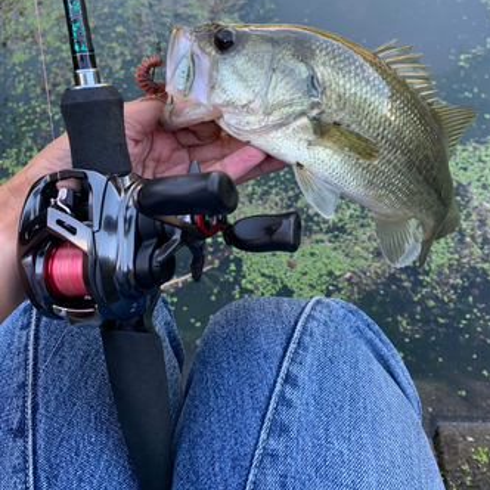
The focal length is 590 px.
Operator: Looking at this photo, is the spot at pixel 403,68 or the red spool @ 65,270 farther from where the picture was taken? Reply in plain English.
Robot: the spot at pixel 403,68
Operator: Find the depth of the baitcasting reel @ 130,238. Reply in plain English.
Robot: Somewhere near 24.1 cm.
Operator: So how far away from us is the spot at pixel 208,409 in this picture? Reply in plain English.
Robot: Its depth is about 30.6 cm.
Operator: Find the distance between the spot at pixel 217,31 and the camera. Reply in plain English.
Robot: About 33.6 cm.
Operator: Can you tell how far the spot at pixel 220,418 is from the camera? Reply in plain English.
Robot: 30.0 cm or so.
